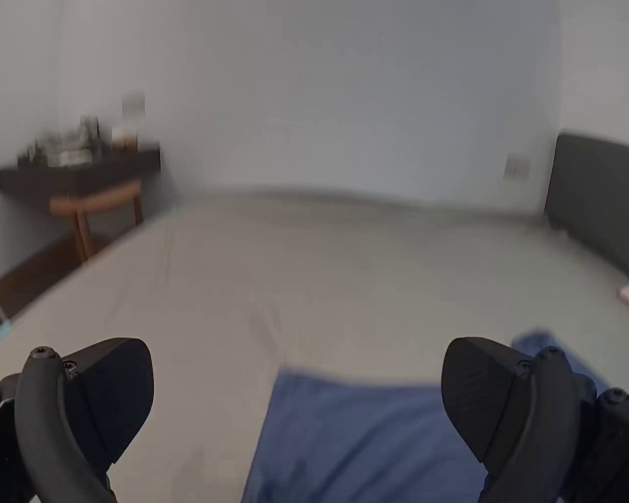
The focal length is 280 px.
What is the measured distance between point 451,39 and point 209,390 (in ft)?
5.29

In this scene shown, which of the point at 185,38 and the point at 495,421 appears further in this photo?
the point at 185,38

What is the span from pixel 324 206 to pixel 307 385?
942mm

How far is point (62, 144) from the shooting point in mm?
1008

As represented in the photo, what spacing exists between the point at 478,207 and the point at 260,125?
1.24m

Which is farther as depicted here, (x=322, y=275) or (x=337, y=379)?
(x=322, y=275)

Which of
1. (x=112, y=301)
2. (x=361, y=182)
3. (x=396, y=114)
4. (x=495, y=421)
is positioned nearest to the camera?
(x=495, y=421)

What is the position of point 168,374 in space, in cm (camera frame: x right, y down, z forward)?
(-25.6, 23.2, 43.8)

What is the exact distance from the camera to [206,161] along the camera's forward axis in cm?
137.0

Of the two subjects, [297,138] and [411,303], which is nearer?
[411,303]

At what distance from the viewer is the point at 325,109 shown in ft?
3.98

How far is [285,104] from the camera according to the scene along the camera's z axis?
1213 mm

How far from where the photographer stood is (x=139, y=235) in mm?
908

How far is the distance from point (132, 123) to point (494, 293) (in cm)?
188.0

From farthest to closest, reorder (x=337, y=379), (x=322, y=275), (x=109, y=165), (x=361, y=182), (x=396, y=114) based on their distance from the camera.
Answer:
(x=361, y=182), (x=396, y=114), (x=109, y=165), (x=322, y=275), (x=337, y=379)

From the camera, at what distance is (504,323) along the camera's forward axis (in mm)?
591

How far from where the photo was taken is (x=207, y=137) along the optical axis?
1311 mm

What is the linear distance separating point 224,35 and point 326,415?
1.54 m

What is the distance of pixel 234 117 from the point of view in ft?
4.12

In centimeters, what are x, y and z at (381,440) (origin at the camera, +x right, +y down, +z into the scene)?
(10.3, 29.0, 36.4)

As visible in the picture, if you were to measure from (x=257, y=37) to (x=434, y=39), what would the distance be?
87.2 centimetres

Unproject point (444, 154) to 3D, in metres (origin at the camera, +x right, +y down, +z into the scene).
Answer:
(0.662, -0.469, 1.265)

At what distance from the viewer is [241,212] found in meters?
1.16
